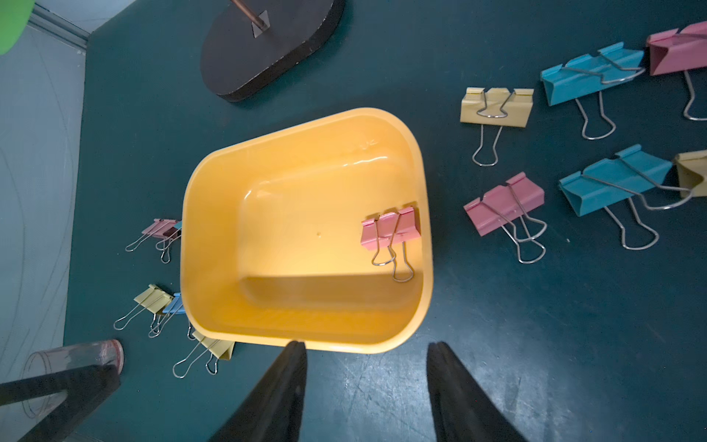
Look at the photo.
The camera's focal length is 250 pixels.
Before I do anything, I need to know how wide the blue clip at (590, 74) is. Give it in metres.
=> around 0.029 m
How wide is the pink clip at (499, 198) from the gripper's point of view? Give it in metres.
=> around 0.028 m
